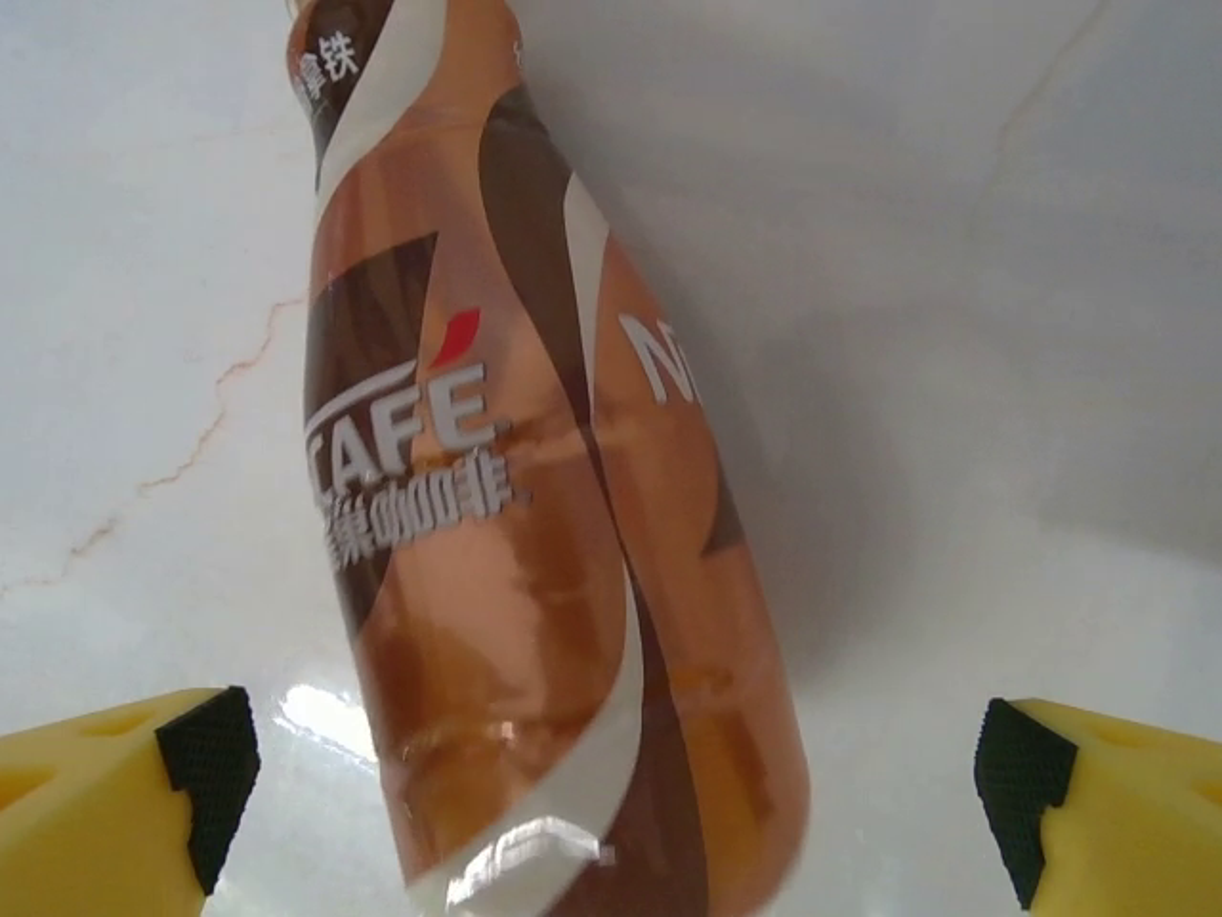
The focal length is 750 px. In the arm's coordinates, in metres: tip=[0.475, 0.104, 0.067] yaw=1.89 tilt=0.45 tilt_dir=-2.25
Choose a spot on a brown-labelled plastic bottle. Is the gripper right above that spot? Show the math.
Brown-labelled plastic bottle: pixel (535, 516)
Spot straight below the gripper: (618, 726)
Gap right in the image ≈ -0.008 m
Gap up in the image ≈ 0.027 m
Image right, in the arm's axes = (cos(yaw), sin(yaw)) = (cos(1.89), sin(1.89)) = (-0.314, 0.949)
Image up, in the arm's axes = (-sin(yaw), cos(yaw)) = (-0.949, -0.314)
Move = gap right * image right + gap up * image up = -0.008 * (-0.314, 0.949) + 0.027 * (-0.949, -0.314) = (-0.023, -0.016) m
New position = tip + move = (0.475, 0.104) + (-0.023, -0.016) = (0.452, 0.088) m
Distance to move = sqrt((-0.023)^2 + (-0.016)^2) = 0.028 m
Lined up (within 0.02 m)? 0.028 >= 0.02, so no
